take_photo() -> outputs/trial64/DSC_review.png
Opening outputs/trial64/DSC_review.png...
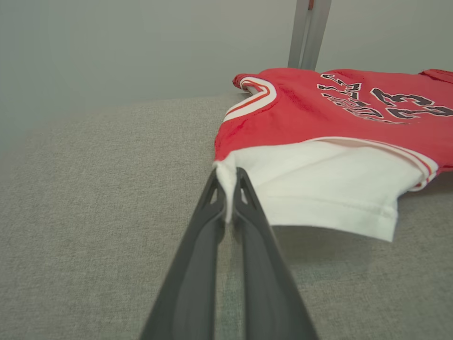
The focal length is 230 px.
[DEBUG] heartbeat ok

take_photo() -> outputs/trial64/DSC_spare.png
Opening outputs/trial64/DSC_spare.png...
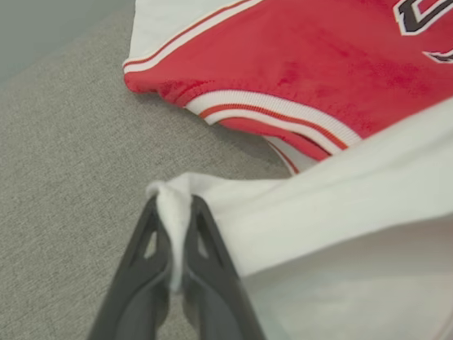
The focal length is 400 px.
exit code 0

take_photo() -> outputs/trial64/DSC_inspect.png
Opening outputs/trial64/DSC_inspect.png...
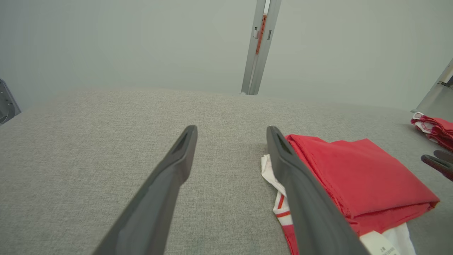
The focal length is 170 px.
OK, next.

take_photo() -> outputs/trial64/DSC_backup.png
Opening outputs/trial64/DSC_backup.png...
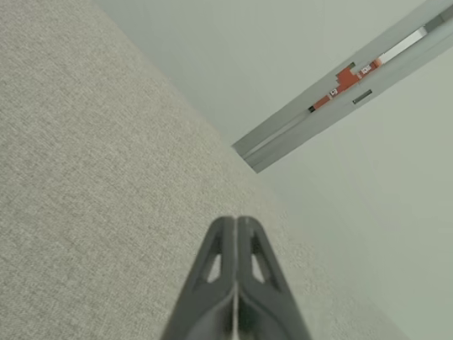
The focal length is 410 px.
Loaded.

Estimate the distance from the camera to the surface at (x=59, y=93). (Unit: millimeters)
About 269 millimeters.
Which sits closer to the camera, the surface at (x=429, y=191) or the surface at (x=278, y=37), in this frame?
The surface at (x=278, y=37).
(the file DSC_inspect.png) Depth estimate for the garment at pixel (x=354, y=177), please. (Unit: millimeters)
About 190 millimeters.
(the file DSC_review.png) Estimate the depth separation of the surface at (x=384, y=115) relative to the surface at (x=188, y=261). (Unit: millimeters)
About 196 millimeters.
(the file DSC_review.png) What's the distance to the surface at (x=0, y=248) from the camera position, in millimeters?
About 181 millimeters.
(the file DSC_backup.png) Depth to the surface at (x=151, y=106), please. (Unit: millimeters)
About 356 millimeters.
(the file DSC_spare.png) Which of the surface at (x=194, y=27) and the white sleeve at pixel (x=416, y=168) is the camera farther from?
The surface at (x=194, y=27).
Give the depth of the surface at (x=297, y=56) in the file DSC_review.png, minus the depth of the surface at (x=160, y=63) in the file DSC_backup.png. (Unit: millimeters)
-132 millimeters.
